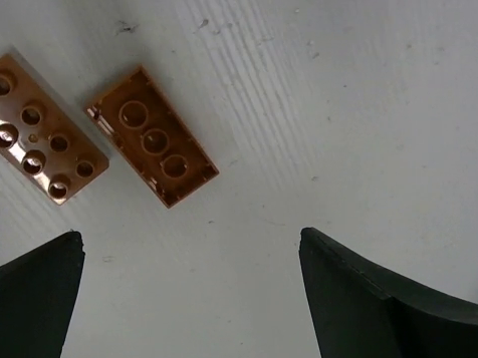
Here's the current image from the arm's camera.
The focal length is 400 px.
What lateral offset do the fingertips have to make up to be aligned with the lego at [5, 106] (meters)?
0.077m left
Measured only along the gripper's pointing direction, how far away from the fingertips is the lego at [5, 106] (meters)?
around 0.049m
